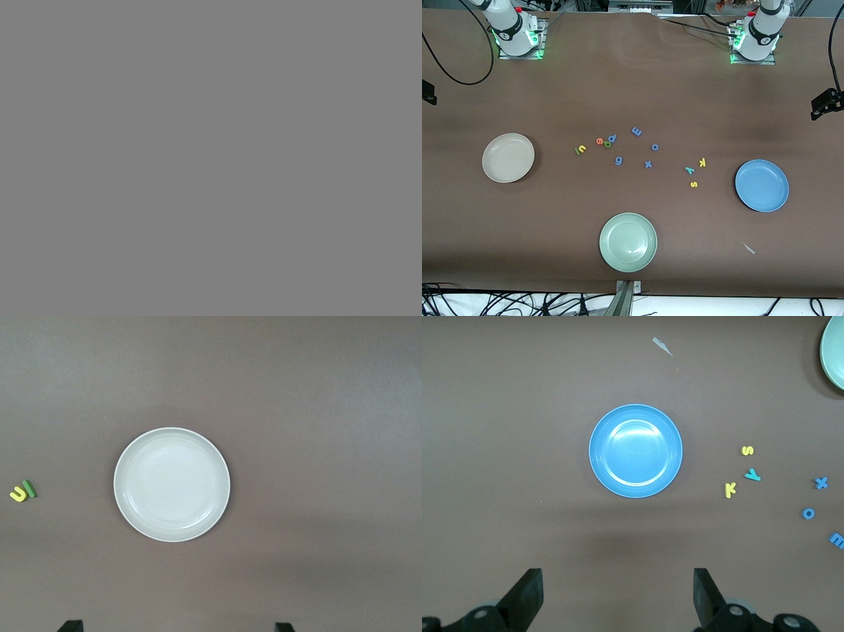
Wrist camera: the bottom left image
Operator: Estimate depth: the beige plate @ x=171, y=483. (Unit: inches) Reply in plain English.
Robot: The distance from the camera to the beige plate @ x=171, y=483 comes out to 22.6 in.
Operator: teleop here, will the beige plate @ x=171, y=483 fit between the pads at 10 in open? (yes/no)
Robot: yes
